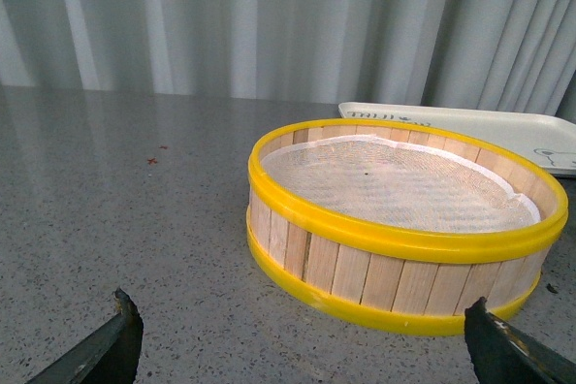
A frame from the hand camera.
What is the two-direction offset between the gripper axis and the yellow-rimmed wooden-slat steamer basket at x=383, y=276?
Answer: 5.4 cm to the right, 5.2 cm down
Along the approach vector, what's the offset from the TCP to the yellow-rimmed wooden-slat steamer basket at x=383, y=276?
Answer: 9.1 cm
